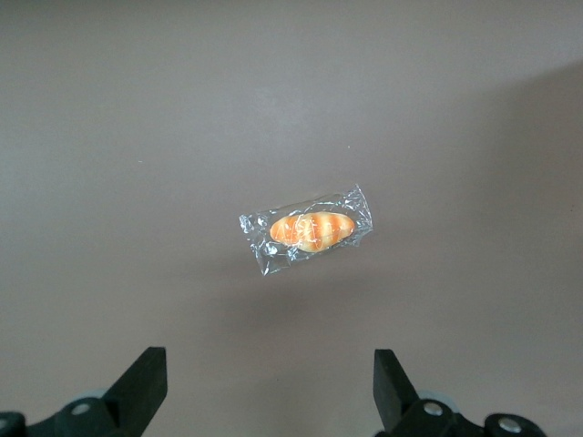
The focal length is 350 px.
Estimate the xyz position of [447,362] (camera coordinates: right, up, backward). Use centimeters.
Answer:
(26.7, -24.2, -61.0)

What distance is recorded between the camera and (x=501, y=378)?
61.6 centimetres

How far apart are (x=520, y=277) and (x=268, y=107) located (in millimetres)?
504

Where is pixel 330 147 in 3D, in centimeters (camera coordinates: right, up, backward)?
(5.7, 12.0, -55.4)

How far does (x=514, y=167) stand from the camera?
22.27 inches

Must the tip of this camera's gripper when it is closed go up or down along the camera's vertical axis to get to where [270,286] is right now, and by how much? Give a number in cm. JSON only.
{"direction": "down", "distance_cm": 5.2}

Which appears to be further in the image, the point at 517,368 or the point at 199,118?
the point at 517,368

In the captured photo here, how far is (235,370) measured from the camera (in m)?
0.61

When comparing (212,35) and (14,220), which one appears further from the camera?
(14,220)

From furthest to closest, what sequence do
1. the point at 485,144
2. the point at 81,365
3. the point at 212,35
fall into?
the point at 81,365, the point at 485,144, the point at 212,35

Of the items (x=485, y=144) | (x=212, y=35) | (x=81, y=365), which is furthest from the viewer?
(x=81, y=365)

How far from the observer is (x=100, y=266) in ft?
1.88

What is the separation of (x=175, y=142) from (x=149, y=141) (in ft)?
0.13

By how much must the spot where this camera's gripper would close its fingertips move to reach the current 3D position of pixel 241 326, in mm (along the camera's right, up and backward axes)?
(-76, -121, -430)

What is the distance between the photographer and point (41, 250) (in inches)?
22.37

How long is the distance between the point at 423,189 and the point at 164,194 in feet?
1.35

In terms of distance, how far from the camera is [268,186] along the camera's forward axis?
56.1 centimetres

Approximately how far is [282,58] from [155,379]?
0.50m

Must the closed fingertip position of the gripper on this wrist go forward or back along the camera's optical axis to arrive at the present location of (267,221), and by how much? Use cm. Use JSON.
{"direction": "forward", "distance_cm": 40.2}

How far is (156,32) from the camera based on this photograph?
1.716 ft

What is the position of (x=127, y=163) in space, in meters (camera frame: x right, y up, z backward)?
(-0.260, 0.094, -0.551)

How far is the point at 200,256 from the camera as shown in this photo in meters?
0.57

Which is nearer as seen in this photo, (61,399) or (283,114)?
(283,114)

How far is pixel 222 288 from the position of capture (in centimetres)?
58.3

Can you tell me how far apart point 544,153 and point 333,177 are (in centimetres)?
34.0

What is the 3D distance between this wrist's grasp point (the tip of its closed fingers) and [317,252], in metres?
0.41

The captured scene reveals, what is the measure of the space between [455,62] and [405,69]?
0.08 metres
